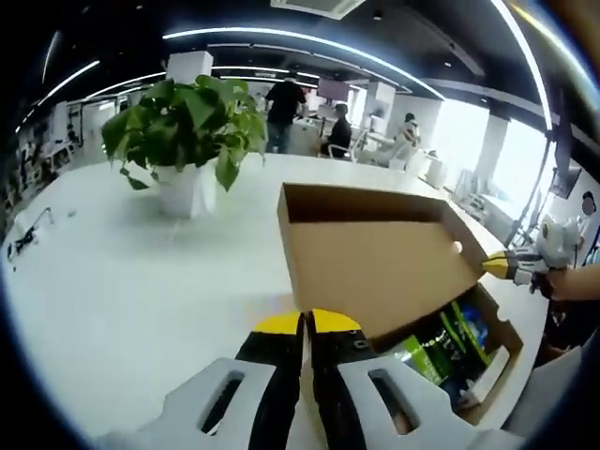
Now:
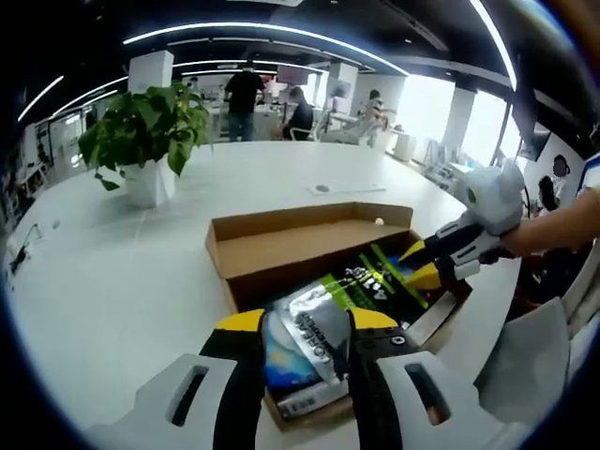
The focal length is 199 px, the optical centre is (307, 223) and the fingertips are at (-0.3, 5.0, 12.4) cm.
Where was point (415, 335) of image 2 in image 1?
[476, 392]
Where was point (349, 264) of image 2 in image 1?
[432, 327]
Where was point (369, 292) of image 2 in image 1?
[447, 353]
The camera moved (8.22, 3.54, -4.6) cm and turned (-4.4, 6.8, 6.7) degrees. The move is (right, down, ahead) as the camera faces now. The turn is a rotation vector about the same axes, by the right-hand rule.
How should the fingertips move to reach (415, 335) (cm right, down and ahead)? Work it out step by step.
Same point in image 1: (476, 392)
Lens distortion: too large to triangulate
Estimated depth ≈ 17.2 cm
Right of the camera ≈ 12.2 cm
Down from the camera ≈ 12.6 cm
From the fingertips = (right, down, depth) − fingertips = (12.2, 12.6, 17.2) − (-0.3, 5.0, 12.4) = (12.5, 7.6, 4.8) cm
Would the fingertips close on that exact spot? no
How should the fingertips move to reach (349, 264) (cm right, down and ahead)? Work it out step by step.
Same point in image 1: (432, 327)
Lens distortion: too large to triangulate
Estimated depth ≈ 25.2 cm
Right of the camera ≈ 5.5 cm
Down from the camera ≈ 5.4 cm
From the fingertips = (right, down, depth) − fingertips = (5.5, 5.4, 25.2) − (-0.3, 5.0, 12.4) = (5.8, 0.4, 12.8) cm
Would the fingertips close on that exact spot? no
